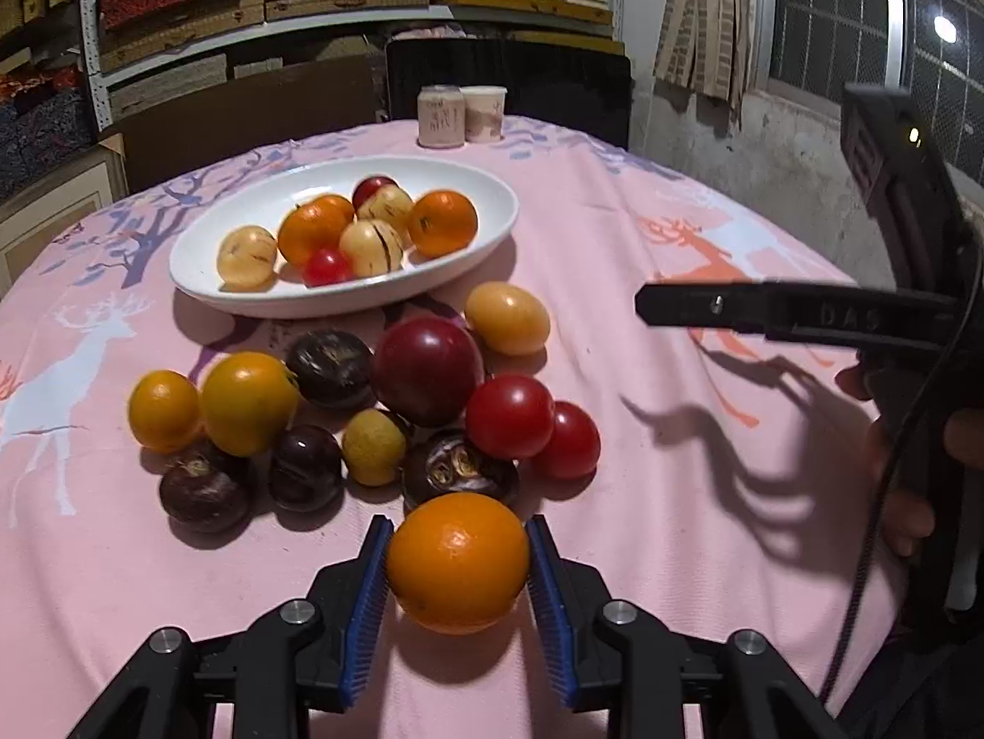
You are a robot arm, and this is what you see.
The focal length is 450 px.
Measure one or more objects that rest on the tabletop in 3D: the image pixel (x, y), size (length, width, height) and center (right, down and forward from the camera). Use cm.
dark brown chestnut: [305, 474]; [2.6, 2.2, 2.5]; [-6.5, 3.7, 14.6] cm

